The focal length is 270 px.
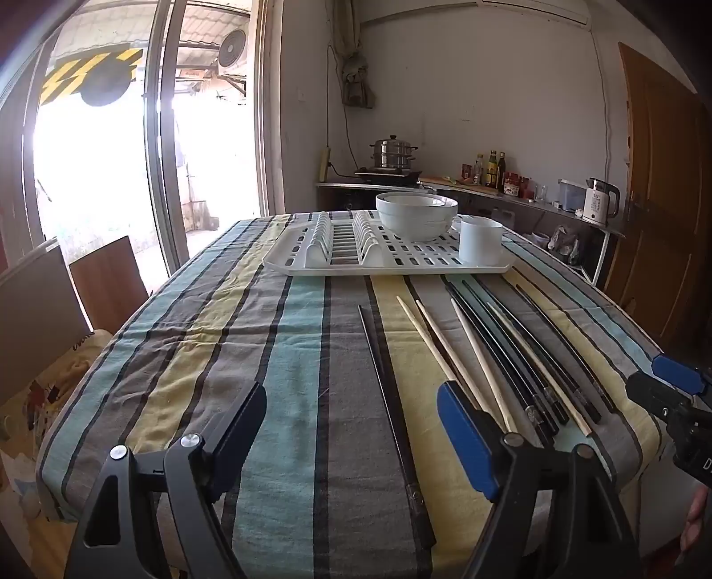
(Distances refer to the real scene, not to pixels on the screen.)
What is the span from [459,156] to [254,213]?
1.39m

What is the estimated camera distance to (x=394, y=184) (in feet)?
4.70

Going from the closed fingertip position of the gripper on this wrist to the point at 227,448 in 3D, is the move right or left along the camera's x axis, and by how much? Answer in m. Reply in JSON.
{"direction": "left", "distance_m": 0.038}

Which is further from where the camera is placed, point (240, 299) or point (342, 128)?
point (342, 128)

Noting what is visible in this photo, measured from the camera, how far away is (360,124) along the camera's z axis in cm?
170.4

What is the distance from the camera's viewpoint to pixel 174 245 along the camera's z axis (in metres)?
1.05

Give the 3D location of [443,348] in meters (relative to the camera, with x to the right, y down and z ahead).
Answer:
(0.084, 0.034, 0.241)

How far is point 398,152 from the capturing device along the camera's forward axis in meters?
1.45

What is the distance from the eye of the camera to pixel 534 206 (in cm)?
107.9

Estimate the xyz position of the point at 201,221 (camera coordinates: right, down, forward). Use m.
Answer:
(-1.831, -1.098, 2.823)

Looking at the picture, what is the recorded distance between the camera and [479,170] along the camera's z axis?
147.8 centimetres

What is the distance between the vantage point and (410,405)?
0.19m

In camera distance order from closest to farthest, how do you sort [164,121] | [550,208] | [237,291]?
1. [237,291]
2. [164,121]
3. [550,208]

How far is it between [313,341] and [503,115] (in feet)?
6.28

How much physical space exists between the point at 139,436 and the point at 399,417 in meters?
0.20

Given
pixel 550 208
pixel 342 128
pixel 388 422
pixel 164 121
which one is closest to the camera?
pixel 388 422

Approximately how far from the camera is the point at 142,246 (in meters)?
0.95

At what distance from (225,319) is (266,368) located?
0.10 metres

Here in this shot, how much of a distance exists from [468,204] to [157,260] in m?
1.80

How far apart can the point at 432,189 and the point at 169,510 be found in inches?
61.07

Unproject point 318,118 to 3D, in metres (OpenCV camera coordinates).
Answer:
(-0.214, -1.211, 1.397)

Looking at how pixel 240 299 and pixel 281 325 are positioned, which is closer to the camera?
pixel 281 325

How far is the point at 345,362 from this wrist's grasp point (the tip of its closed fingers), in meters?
0.10

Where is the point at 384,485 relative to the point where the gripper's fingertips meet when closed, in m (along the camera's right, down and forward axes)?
(0.018, 0.064, 0.003)

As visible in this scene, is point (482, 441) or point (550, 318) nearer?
point (482, 441)

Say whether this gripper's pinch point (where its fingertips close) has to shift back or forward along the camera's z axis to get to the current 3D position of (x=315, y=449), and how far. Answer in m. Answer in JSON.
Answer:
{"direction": "forward", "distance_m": 0.025}

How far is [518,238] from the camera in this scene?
0.58 meters
